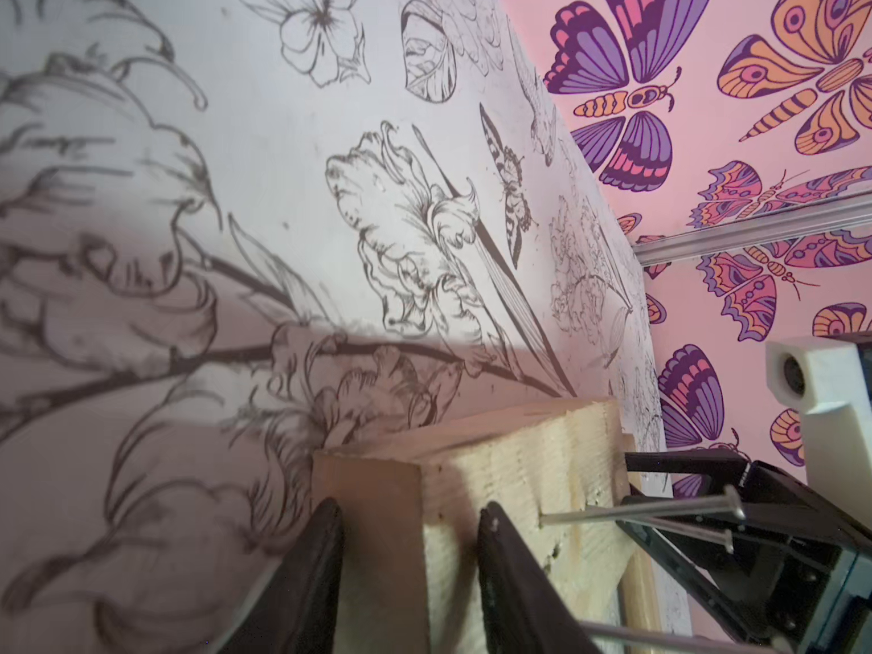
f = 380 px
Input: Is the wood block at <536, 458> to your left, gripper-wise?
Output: no
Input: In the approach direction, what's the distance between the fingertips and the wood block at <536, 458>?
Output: 1.2 in
